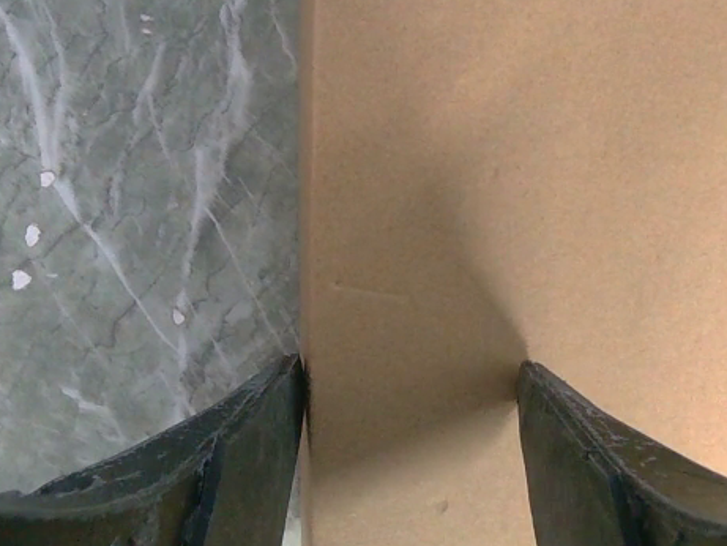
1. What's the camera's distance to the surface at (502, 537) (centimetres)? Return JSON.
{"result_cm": 15}
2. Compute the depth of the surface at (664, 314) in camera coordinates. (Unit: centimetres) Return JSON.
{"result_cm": 15}
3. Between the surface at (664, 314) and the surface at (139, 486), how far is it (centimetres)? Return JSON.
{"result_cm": 13}
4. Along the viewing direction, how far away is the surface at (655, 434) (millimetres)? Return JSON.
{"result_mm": 159}
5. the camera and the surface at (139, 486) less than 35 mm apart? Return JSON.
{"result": false}
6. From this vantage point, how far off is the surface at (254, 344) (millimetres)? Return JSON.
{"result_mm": 164}
